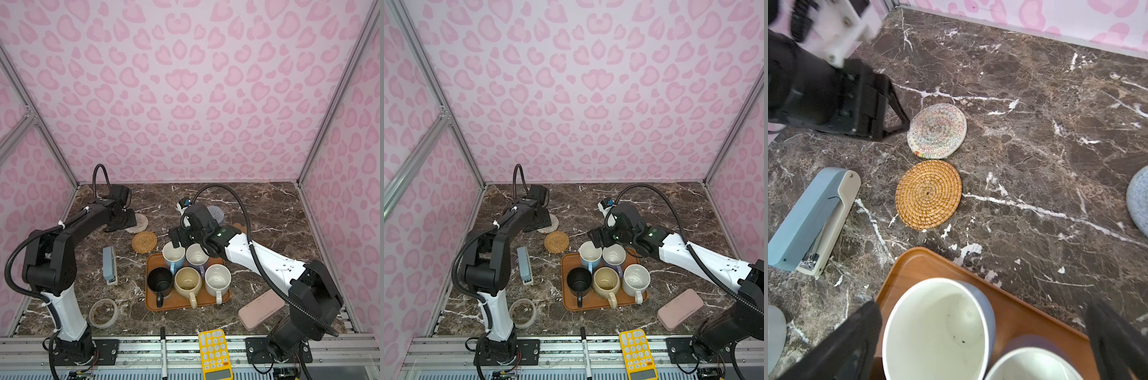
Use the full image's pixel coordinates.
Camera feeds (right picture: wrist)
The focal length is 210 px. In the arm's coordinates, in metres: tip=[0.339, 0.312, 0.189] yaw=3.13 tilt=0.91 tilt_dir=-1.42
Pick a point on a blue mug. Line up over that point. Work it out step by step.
Blue mug: at (940, 325)
Where the gripper would land: (1009, 299)
Error right in the picture: about -0.079 m
Error up in the picture: about -0.025 m
Picture right, in the arm's axes = (cos(yaw), sin(yaw)) = (cos(3.13), sin(3.13)) = (-1.000, 0.012)
Picture up, in the arm's axes = (-sin(yaw), cos(yaw)) = (-0.012, -1.000)
Move = error right * picture right + error up * picture up = -0.079 * (-1.000, 0.012) + (-0.025) * (-0.012, -1.000) = (0.079, 0.024) m
New position = tip + move = (0.339, 0.312) + (0.079, 0.024) = (0.418, 0.336) m
Distance to move = sqrt(0.079^2 + 0.024^2) = 0.083 m
Lined up before the move (within 0.02 m)? 0.083 >= 0.02, so no
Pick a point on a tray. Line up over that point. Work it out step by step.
Tray: at (923, 260)
Where the gripper would land: (1009, 299)
Error right in the picture: about -0.113 m
Error up in the picture: about 0.045 m
Picture right, in the arm's axes = (cos(yaw), sin(yaw)) = (cos(3.13), sin(3.13)) = (-1.000, 0.012)
Picture up, in the arm's axes = (-sin(yaw), cos(yaw)) = (-0.012, -1.000)
Move = error right * picture right + error up * picture up = -0.113 * (-1.000, 0.012) + 0.045 * (-0.012, -1.000) = (0.112, -0.046) m
New position = tip + move = (0.339, 0.312) + (0.112, -0.046) = (0.451, 0.266) m
Distance to move = sqrt(0.112^2 + (-0.046)^2) = 0.121 m
Lined up before the move (within 0.02 m)? 0.121 >= 0.02, so no
